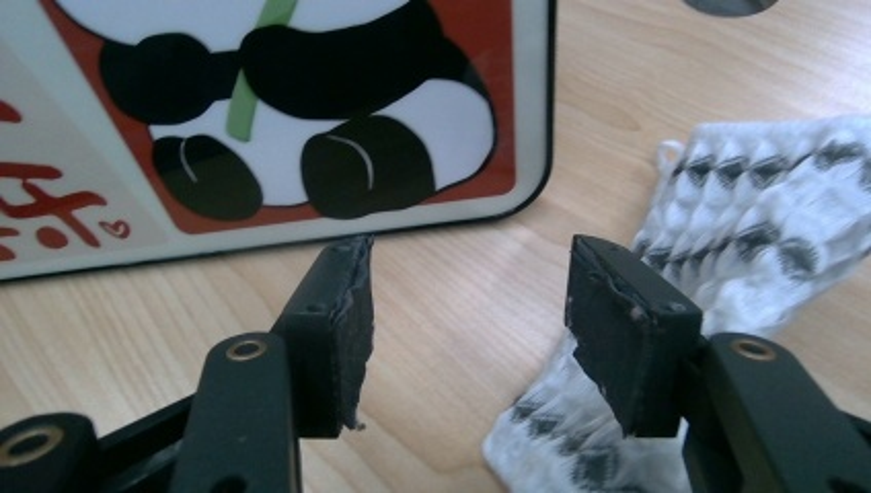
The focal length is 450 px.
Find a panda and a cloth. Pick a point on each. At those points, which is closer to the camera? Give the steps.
Panda: pixel (366, 118), depth ≈ 15.4 cm
Cloth: pixel (750, 237), depth ≈ 11.2 cm
Compare the depths: 11.2 < 15.4
Closer to the camera: cloth
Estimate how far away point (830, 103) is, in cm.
18.9
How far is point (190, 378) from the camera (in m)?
0.183
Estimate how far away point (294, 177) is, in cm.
17.3
